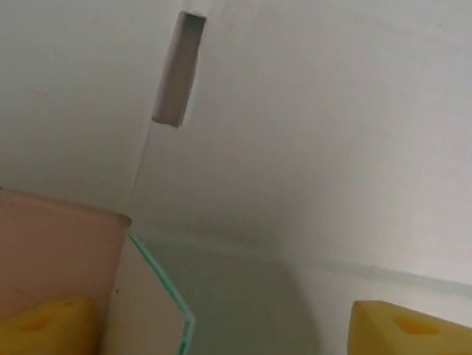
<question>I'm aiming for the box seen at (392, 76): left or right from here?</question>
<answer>right</answer>
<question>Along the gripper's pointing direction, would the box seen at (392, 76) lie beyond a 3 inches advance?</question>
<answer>no</answer>
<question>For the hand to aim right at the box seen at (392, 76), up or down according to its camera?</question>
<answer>up</answer>
